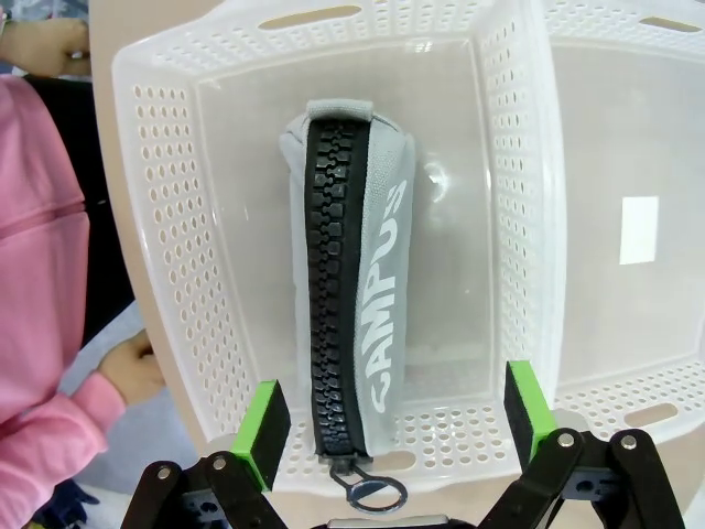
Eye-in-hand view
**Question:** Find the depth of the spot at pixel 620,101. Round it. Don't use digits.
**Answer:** eight inches

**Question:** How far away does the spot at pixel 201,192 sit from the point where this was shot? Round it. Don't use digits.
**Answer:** nine inches

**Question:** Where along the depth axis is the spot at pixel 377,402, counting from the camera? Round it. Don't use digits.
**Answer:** ten inches

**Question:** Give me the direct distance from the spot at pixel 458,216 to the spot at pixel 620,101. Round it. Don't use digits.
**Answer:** six inches

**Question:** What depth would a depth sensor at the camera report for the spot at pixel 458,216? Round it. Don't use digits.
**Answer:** ten inches

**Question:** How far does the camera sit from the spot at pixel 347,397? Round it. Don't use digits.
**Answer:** seven inches

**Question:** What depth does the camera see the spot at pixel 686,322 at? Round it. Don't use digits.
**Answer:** ten inches

